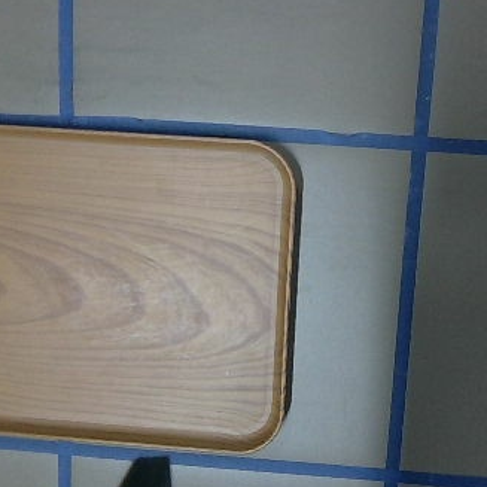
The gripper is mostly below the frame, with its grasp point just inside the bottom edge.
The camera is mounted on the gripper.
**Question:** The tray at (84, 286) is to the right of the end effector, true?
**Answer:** no

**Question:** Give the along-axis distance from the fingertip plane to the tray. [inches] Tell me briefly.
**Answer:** Looks like 13.0 inches.

